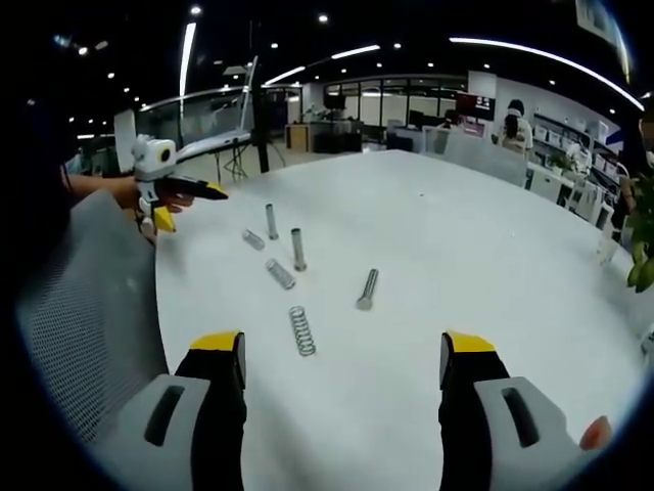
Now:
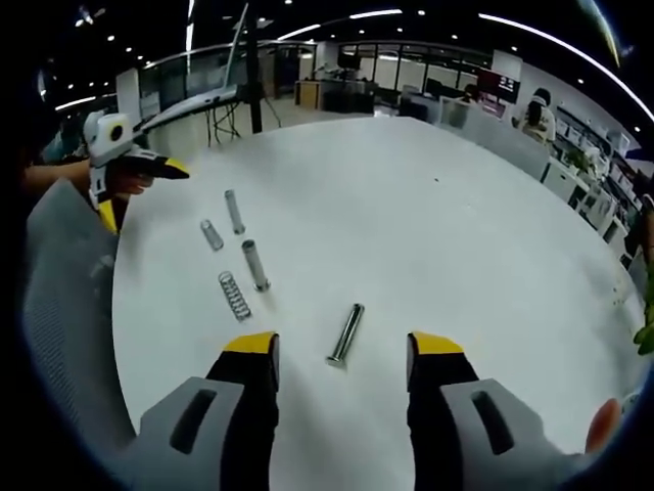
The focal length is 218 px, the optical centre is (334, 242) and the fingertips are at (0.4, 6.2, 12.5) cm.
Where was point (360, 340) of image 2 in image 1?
[378, 289]
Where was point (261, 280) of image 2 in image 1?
[300, 262]
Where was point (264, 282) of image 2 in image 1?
[302, 264]
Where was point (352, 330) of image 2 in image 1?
[372, 282]
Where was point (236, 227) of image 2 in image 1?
[272, 234]
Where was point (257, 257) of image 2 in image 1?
[300, 242]
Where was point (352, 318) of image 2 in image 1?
[371, 276]
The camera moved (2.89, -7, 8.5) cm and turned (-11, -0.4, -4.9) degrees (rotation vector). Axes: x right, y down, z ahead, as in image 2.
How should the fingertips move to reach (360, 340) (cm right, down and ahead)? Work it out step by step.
In image 1: (378, 289)
Lens distortion: small
Without the rotation = (378, 289) rotated by (11, 0.4, 4.9) degrees = (376, 250)
Shift in y = 250 - 340 = -90 px
Pixels from centre = 250 - 242 = 8 px
Depth = (focal length · move down - pixels from centre · move ahead) / shift = (218 · (-7) - 8 · 8.5) / (-90) = (-1526 - 68) / (-90) = -1594 / (-90) = 17.7 cm
Right of the camera ≈ 2.2 cm
Down from the camera ≈ 8.6 cm
From the fingertips = (right, down, depth) - fingertips = (2.2, 8.6, 17.7) - (0.4, 6.2, 12.5) = (1.8, 2.4, 5.2) cm
Is that point where the fingertips would close? no
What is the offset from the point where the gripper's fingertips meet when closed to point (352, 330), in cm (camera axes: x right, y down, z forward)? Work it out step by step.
In image 1: (372, 282)
Lens distortion: small
Without the rotation = (372, 282) rotated by (11, 0.4, 4.9) degrees = (371, 243)
Shift in y = 243 - 330 = -87 px
Pixels from centre = 243 - 242 = 1 px
Depth = (focal length · move down - pixels from centre · move ahead) / shift = (218 · (-7) - 1 · 8.5) / (-87) = (-1526 - 8.5) / (-87) = -1534.5 / (-87) = 17.6 cm
Right of the camera ≈ 1.5 cm
Down from the camera ≈ 7.6 cm
From the fingertips = (right, down, depth) - fingertips = (1.5, 7.6, 17.6) - (0.4, 6.2, 12.5) = (1.1, 1.4, 5.1) cm
Is that point where the fingertips would close? no
